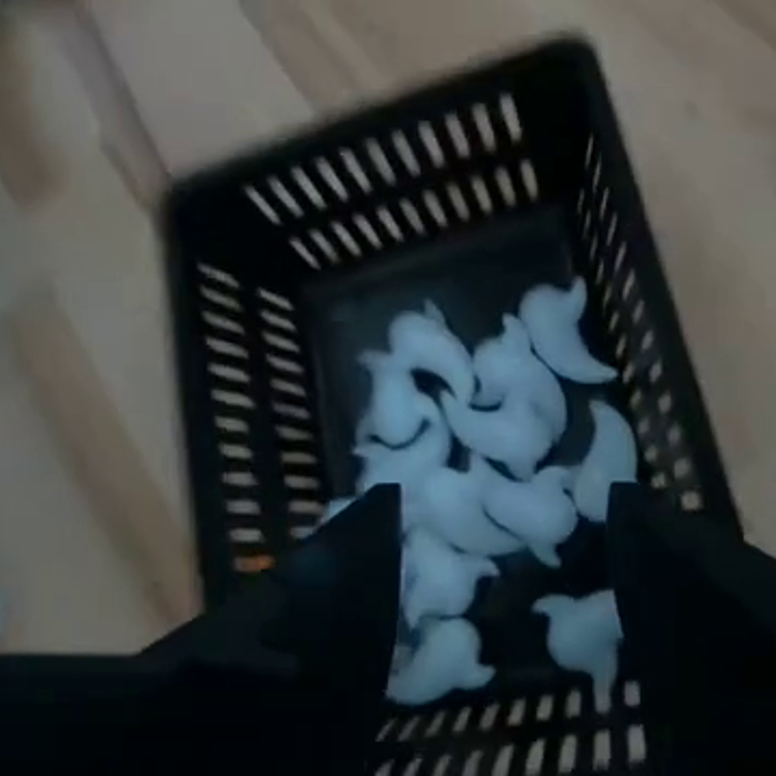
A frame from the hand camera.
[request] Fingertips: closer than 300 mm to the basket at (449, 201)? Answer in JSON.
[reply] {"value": true}
